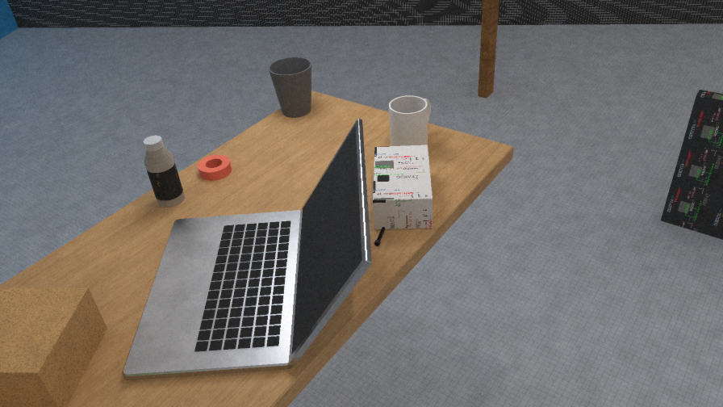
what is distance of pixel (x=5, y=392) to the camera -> 730 mm.
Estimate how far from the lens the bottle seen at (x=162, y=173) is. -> 1045 mm.
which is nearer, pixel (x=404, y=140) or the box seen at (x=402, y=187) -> The box seen at (x=402, y=187).
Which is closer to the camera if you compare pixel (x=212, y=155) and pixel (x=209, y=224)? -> Pixel (x=209, y=224).
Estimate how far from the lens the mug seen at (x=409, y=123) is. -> 1123 mm.
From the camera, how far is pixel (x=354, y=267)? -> 696 mm.
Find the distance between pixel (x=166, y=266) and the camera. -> 942 mm.
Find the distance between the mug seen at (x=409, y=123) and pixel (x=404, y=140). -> 39 mm.
